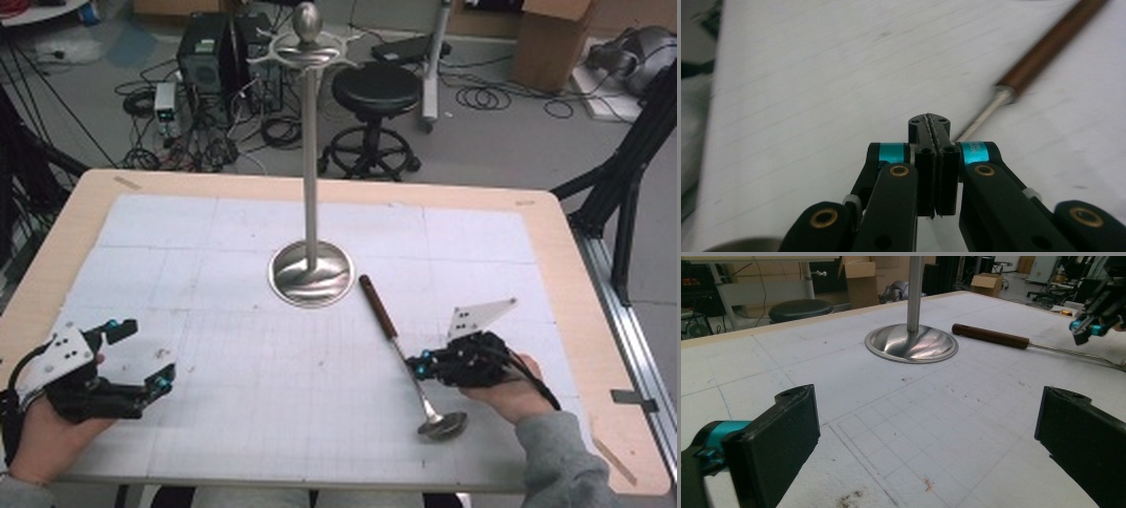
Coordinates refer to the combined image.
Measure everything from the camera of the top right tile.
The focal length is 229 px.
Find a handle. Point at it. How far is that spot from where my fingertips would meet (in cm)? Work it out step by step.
Where the fingertips would meet: at (921, 139), depth ≈ 11.2 cm
Handle: at (1049, 47), depth ≈ 14.8 cm
Ahead = object depth − fingertip depth = 14.8 − 11.2 = 3.6 cm
Right of the fingertips ≈ 8.6 cm
Down from the fingertips ≈ -5.7 cm
Total distance = √(ahead² + right² + down²) = √(3.6² + 8.6² + (-5.7)²) = 10.9 cm
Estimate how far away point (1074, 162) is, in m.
0.115
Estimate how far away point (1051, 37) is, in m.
0.151
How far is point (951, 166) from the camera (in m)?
0.074
